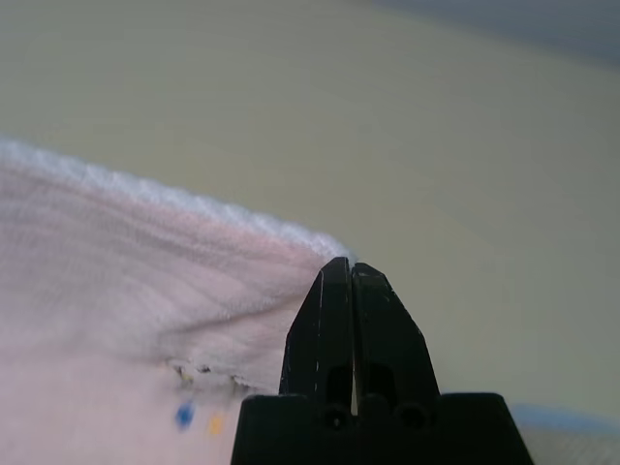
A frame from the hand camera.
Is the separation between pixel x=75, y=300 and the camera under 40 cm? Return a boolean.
true

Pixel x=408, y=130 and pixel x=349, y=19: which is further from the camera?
pixel x=349, y=19

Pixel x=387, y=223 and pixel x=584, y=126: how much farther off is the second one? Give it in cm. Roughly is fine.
around 17 cm

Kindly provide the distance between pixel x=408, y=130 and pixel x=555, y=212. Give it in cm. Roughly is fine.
around 18 cm

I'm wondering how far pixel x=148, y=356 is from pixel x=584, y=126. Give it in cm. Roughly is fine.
around 60 cm

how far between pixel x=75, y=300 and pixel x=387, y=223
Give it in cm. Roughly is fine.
around 24 cm

